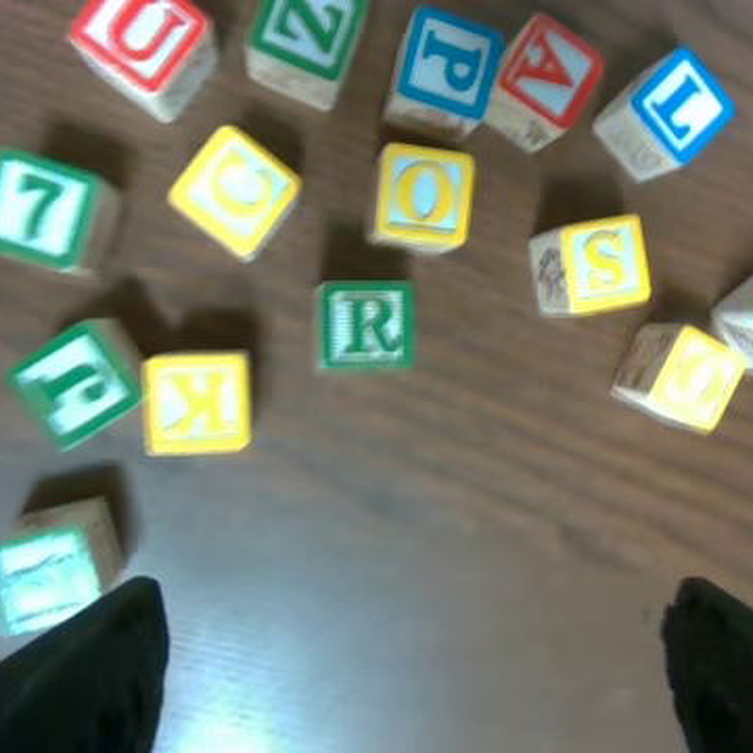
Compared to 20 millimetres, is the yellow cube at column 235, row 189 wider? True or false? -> true
